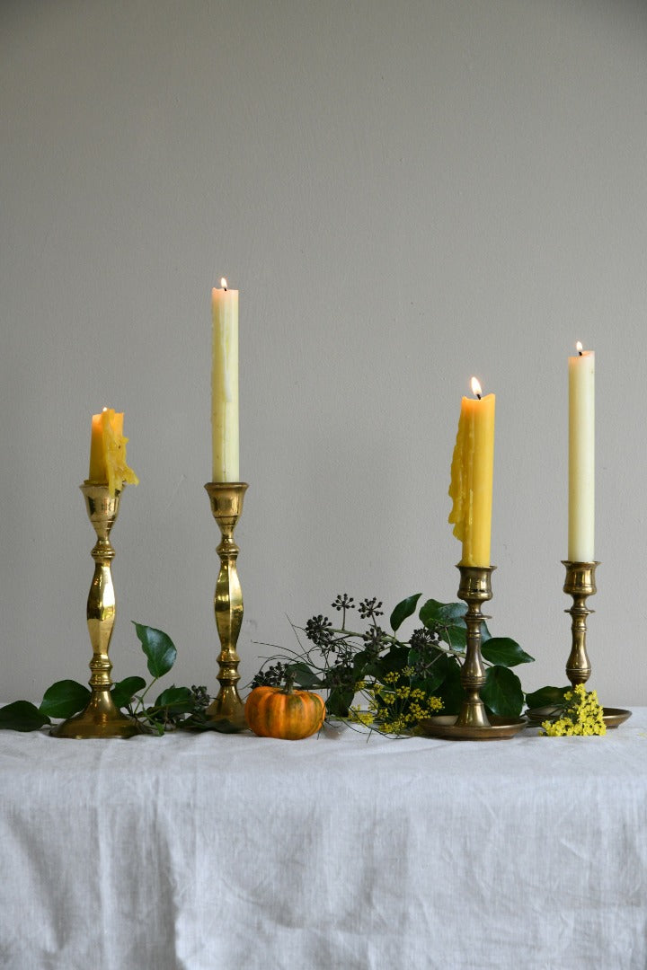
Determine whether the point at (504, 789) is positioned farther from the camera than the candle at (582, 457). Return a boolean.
false

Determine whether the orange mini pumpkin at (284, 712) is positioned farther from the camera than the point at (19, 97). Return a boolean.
false

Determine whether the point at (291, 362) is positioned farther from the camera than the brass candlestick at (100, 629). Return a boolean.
true

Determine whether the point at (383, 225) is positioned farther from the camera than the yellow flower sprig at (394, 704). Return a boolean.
true

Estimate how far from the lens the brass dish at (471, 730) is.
107.2 centimetres

